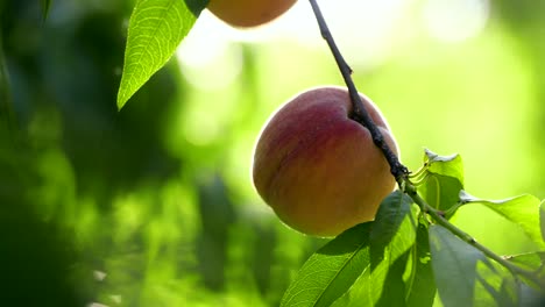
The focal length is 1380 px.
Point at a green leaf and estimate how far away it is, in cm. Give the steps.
Position in the image: (440, 180)
Endpoints: (440, 156), (441, 209)
Size in the image = √((441 − 440)² + (209 − 156)²) = 53 px
Physical size ≈ 2.5 cm
Depth = focal length × physical size / size in the image = 1380 × 2.5 / 53 = 65.1 cm
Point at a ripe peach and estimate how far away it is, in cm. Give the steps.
Position in the image: (321, 163)
Endpoints: (311, 90), (333, 235)
Size in the image = √((333 − 311)² + (235 − 90)²) = 147 px
Physical size ≈ 7.0 cm
Depth = focal length × physical size / size in the image = 1380 × 7.0 / 147 = 65.7 cm
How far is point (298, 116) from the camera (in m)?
0.67
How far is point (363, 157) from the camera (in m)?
0.64
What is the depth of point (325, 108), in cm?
66.5
